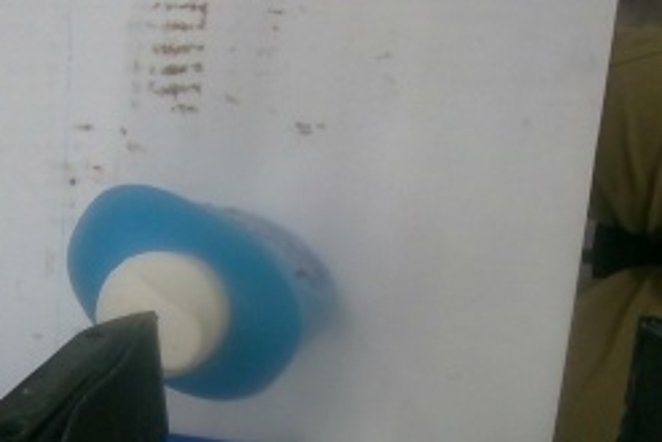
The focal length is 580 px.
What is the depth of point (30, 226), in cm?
34.1
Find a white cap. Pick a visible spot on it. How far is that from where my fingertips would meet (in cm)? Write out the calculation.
Where the fingertips would meet: at (384, 342), depth ~ 11.4 cm
White cap: at (162, 282), depth ~ 14.5 cm
Forward = object depth - fingertip depth = 14.5 - 11.4 = 3.1 cm
Right of the fingertips ~ -5.3 cm
Down from the fingertips ~ -1.3 cm
Straight-line distance = sqrt(forward**2 + right**2 + down**2) = sqrt(3.1**2 + (-5.3)**2 + (-1.3)**2) = 6.3 cm
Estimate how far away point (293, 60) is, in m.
0.325
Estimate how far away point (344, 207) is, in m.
0.331
